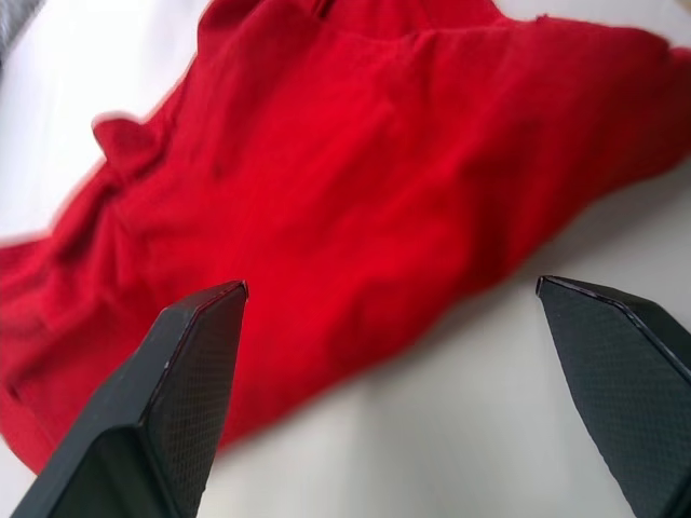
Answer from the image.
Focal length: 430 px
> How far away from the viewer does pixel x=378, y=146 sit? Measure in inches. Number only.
5.0
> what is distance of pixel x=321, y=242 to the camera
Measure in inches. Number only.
5.0
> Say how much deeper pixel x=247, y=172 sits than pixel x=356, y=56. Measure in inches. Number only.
1.0
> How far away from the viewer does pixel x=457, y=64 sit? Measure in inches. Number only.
4.3
